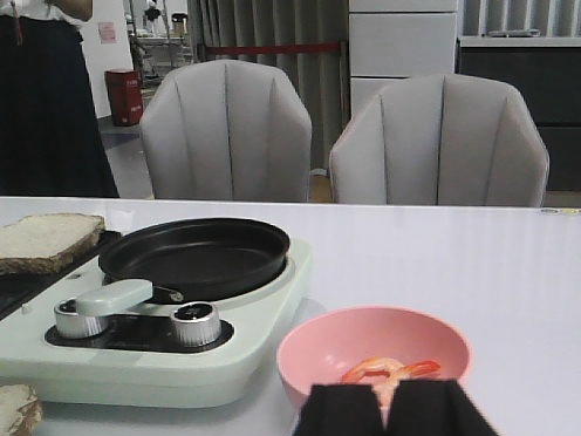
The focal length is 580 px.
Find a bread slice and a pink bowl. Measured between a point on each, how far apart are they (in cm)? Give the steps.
Bread slice: pixel (42, 243), depth ≈ 55.7 cm
Pink bowl: pixel (334, 340), depth ≈ 44.1 cm
Gap in the image plane ≈ 29.7 cm
Depth gap = 55.7 - 44.1 = 11.6 cm
Straight-line distance = sqrt(gap in the image plane^2 + depth gap^2) = sqrt(29.7^2 + 11.6^2) = 31.9 cm
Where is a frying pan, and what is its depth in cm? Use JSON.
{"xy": [193, 258], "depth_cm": 55.7}
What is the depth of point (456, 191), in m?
1.341
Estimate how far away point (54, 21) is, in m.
2.033
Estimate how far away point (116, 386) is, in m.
0.385
